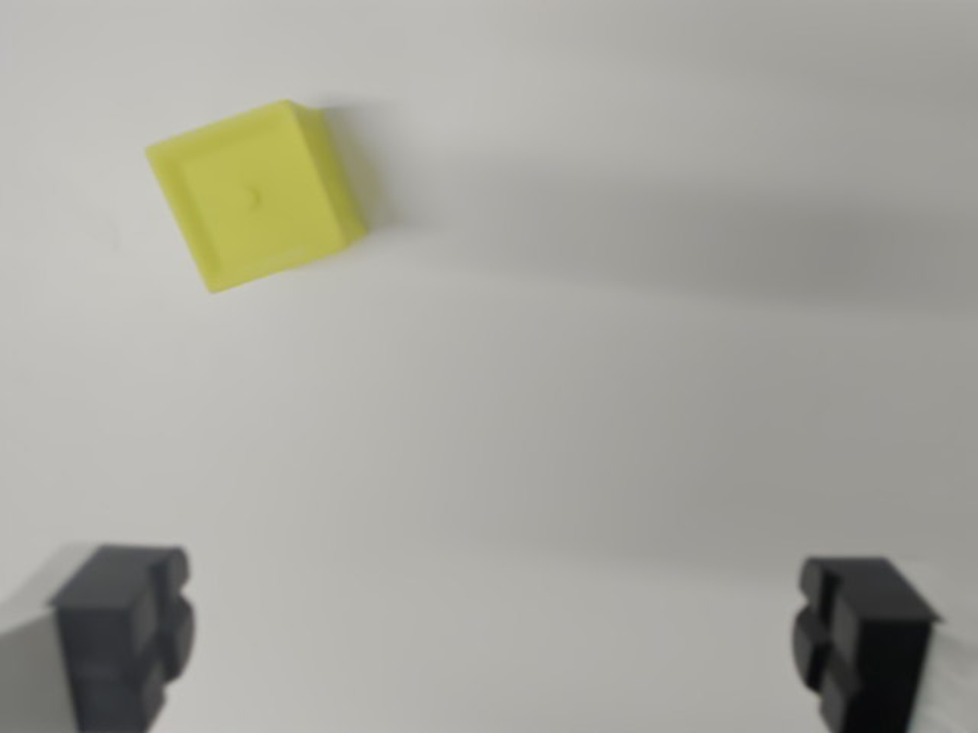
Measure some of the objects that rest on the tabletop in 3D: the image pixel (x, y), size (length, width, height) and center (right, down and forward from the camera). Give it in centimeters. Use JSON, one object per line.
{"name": "yellow cube", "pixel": [255, 194], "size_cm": [5.7, 5.4, 5.2], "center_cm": [-8.4, -6.7, 30.5]}

